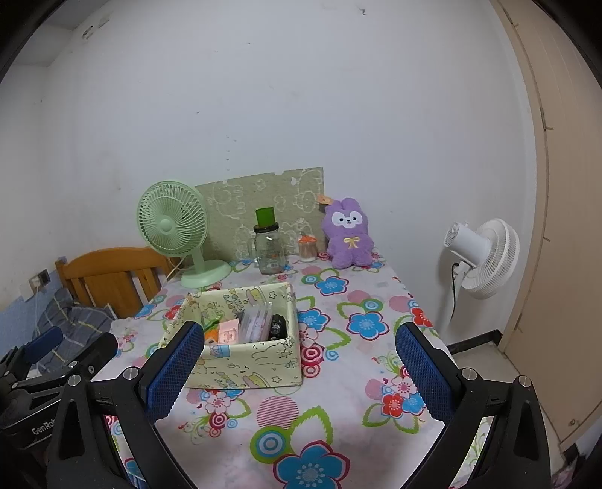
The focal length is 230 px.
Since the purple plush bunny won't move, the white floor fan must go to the left in the image to meet it.
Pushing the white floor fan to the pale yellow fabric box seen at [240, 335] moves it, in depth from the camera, closer
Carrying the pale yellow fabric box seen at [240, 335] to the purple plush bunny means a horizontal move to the right in the frame.
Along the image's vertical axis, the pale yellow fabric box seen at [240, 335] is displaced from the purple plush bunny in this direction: down.
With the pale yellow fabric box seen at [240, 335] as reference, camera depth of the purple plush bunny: farther.
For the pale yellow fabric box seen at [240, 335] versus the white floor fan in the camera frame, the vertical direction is down.
